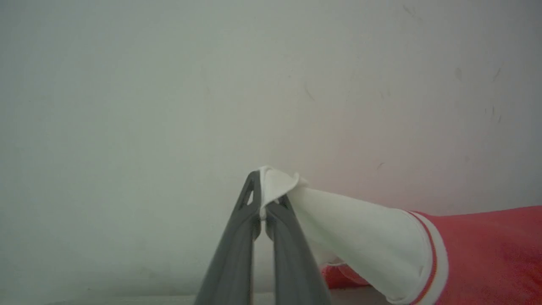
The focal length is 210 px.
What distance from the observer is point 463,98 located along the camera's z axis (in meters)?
0.285

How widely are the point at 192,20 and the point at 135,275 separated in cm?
44.5

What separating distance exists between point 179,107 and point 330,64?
0.666 feet

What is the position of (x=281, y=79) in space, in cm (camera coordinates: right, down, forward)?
(1.4, -10.6, 26.5)

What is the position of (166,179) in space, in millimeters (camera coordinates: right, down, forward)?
(-159, 27, 312)

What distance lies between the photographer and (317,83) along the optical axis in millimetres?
268

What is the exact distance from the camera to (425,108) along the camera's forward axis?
11.36 inches

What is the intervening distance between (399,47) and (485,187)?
12.03 inches

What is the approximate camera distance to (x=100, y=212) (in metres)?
0.330

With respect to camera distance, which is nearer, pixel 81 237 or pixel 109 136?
pixel 109 136

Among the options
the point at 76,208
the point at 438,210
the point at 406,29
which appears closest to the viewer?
the point at 406,29

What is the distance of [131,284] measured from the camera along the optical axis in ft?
1.294

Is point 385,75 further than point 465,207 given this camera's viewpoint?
No

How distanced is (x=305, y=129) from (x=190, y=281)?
361mm

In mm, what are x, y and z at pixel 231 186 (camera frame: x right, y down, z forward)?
(-61, 38, 322)

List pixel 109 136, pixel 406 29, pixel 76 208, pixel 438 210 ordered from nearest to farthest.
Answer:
pixel 406 29, pixel 109 136, pixel 76 208, pixel 438 210

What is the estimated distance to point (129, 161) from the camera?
298 mm

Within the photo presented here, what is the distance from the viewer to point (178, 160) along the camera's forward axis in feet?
0.987

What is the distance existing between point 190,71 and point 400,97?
0.282 m

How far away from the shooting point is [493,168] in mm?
335

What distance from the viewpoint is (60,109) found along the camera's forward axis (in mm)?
264

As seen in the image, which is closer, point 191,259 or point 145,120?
point 145,120

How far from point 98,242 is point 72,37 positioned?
325mm
